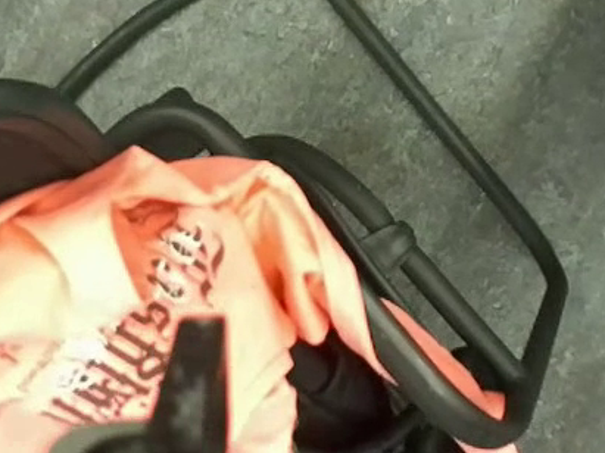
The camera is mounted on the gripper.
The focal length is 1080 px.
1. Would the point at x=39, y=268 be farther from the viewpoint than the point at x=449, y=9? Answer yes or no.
no
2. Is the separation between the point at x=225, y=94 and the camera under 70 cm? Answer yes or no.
no
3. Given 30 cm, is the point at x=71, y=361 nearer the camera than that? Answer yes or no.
no
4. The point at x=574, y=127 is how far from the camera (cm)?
around 138.3 cm
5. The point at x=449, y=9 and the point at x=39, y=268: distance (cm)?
around 87.5 cm
